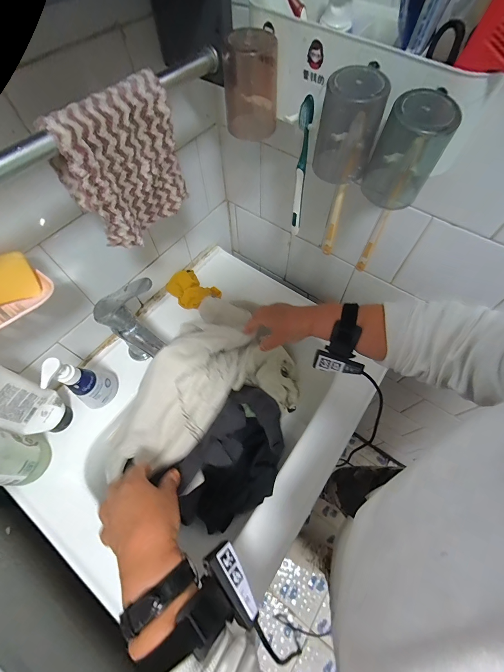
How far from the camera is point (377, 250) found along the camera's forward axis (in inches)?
19.93

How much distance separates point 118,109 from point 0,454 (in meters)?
0.462

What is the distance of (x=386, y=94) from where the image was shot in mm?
254

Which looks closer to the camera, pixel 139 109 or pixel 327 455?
pixel 139 109

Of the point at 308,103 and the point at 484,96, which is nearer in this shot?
the point at 484,96

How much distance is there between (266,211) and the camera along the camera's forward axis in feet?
2.007

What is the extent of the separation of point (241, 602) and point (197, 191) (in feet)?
2.081

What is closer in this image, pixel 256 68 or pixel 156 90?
pixel 156 90

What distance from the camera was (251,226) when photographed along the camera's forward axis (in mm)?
673

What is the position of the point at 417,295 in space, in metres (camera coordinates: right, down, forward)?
(0.310, -0.076, 0.515)

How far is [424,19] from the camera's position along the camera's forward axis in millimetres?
220

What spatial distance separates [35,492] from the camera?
480mm

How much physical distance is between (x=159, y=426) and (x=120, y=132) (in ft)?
1.229

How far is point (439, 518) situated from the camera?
21.9 centimetres

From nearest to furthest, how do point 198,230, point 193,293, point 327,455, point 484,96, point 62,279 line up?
1. point 484,96
2. point 62,279
3. point 327,455
4. point 193,293
5. point 198,230

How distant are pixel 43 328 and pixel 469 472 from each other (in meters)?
0.571

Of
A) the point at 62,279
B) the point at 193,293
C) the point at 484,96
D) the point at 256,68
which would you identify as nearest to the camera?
the point at 484,96

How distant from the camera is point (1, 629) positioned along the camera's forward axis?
0.322 metres

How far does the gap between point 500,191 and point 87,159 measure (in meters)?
0.451

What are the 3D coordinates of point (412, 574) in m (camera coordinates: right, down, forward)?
(0.120, 0.177, 0.206)

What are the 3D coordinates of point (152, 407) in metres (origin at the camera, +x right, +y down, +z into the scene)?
(-0.154, 0.113, 0.449)

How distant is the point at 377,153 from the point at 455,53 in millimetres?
89

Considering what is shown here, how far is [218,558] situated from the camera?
0.284 metres
